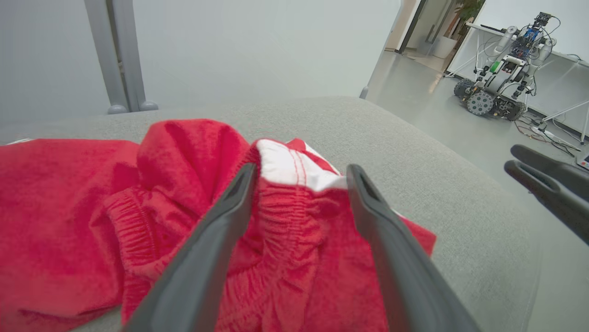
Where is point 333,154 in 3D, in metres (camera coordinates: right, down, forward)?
(0.057, -0.006, 0.324)

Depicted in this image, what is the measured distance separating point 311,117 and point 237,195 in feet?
1.118

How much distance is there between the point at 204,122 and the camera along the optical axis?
138 millimetres

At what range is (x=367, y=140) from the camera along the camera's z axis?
15.17 inches

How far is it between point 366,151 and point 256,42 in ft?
1.611

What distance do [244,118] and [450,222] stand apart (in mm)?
318

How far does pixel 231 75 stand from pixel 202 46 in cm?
11.3

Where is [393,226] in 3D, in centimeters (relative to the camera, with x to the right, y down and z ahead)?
(3.2, 2.2, 7.1)

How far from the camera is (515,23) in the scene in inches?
102.13

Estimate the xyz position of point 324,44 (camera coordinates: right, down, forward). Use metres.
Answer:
(0.107, -0.408, 0.797)

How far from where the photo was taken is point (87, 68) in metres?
0.455

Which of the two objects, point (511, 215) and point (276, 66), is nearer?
point (511, 215)

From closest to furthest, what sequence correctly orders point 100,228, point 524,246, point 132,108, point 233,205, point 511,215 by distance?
point 233,205, point 100,228, point 524,246, point 511,215, point 132,108

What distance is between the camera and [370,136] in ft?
1.326

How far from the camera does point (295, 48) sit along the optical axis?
738 millimetres

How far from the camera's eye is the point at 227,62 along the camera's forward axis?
0.631 m

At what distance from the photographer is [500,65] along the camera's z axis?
2.144 m

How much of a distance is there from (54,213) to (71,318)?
0.204 ft

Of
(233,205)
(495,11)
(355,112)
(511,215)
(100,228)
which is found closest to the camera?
(233,205)

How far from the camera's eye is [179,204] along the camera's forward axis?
0.123 meters

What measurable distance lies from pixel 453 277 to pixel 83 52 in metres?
0.716

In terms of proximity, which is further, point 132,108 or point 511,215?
point 132,108
